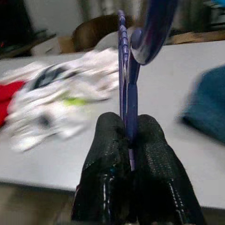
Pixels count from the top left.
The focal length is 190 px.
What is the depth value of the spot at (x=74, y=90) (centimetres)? Close to 44.1 centimetres.
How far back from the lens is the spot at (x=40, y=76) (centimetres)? 45.0 centimetres.
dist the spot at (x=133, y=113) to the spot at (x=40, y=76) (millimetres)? Estimated: 420 millimetres.
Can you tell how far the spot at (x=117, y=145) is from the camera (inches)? About 2.6 inches from the camera.
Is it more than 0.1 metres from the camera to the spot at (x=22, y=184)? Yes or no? Yes
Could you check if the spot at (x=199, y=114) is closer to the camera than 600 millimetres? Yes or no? Yes
